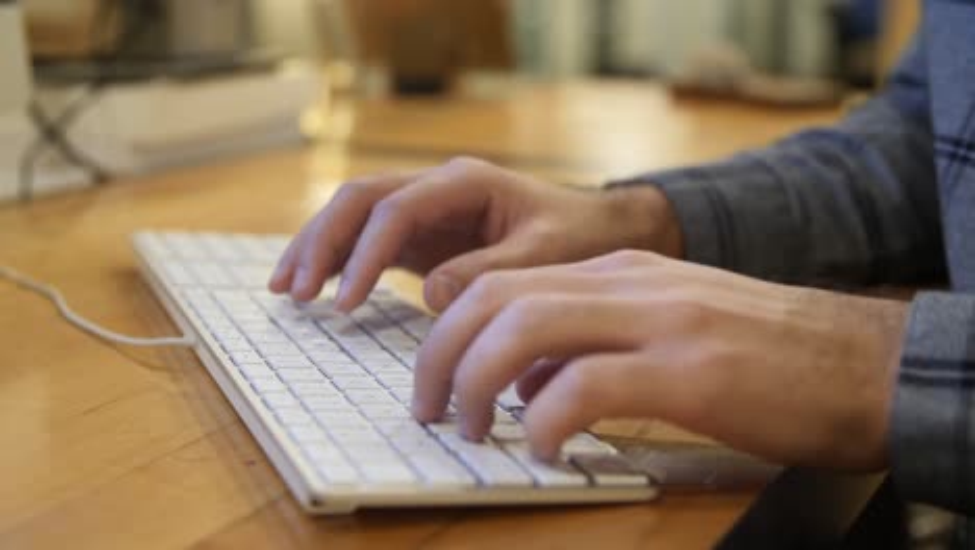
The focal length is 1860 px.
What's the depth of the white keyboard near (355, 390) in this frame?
81.9 cm
